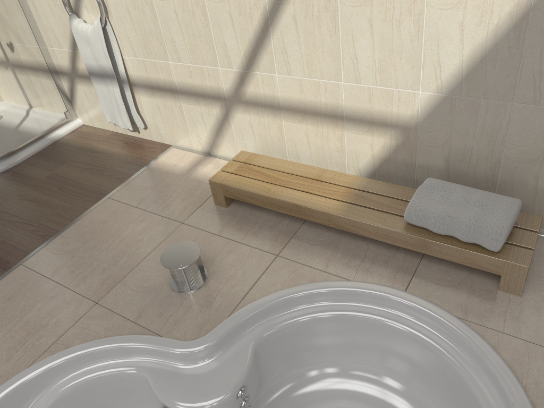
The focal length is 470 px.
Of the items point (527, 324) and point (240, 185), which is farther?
point (240, 185)

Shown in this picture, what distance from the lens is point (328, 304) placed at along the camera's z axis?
168 centimetres

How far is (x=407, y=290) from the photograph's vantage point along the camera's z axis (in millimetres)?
1619

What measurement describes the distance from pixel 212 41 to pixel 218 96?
27 cm

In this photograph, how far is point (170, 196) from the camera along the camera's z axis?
2264 mm

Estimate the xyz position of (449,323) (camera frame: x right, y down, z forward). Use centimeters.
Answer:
(55, 37, 147)

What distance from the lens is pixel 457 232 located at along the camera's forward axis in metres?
1.54

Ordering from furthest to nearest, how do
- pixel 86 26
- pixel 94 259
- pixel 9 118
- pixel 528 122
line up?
pixel 9 118
pixel 86 26
pixel 94 259
pixel 528 122

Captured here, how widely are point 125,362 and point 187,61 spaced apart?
1352mm

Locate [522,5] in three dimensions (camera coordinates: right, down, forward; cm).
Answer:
(72, -57, 135)

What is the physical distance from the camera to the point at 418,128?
1764mm

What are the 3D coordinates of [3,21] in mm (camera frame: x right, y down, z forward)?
(-1434, -974, 2515)

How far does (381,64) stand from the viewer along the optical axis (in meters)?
1.69

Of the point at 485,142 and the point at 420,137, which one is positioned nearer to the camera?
the point at 485,142

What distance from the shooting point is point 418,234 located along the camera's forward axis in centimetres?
163

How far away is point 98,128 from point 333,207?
182 cm

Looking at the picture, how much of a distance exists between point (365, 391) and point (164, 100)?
1.69 meters

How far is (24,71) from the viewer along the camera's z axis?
2.67 m

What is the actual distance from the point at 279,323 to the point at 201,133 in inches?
47.2

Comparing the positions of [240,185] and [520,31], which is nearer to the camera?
[520,31]

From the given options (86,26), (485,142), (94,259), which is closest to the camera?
(485,142)

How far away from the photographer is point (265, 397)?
175 centimetres

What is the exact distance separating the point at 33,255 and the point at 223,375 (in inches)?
42.8
